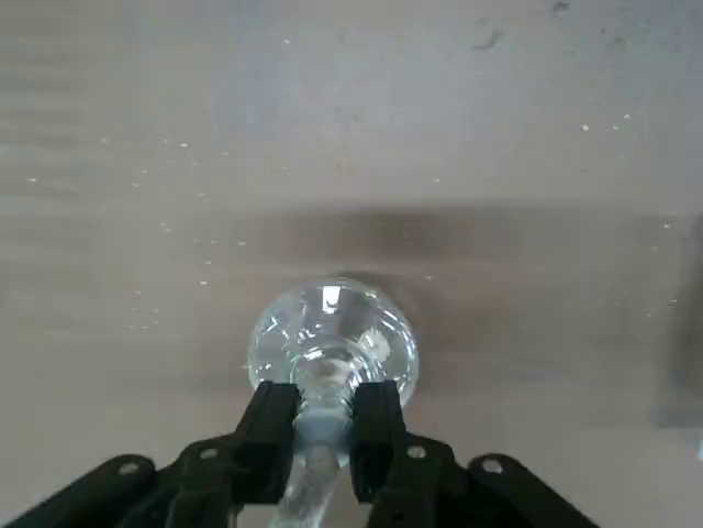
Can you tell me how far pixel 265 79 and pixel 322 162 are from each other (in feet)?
0.17

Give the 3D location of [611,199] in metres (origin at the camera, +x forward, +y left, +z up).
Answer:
(0.219, -0.133, 0.036)

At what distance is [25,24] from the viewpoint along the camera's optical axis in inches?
8.69

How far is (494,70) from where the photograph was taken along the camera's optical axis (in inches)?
8.22

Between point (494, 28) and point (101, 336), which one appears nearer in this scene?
point (494, 28)

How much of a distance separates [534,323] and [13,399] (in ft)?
1.10

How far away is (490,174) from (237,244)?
14.3cm

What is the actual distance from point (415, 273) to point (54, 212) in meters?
0.21

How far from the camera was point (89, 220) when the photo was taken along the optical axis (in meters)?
0.24

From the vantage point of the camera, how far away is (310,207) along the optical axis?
233mm

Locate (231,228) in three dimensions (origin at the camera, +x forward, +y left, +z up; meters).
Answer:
(0.239, 0.070, 0.023)

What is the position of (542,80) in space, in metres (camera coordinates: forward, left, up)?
(0.208, -0.092, 0.093)

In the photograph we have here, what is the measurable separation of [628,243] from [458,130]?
0.11 meters

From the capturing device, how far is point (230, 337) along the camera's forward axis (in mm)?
256

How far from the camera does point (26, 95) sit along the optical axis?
230 millimetres

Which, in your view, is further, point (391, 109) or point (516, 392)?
point (516, 392)

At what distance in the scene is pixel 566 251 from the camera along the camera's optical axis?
0.23 meters

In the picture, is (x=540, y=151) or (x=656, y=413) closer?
(x=540, y=151)

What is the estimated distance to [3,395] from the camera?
0.917 ft

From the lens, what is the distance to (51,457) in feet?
0.95

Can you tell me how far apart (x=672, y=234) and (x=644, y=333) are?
0.185ft
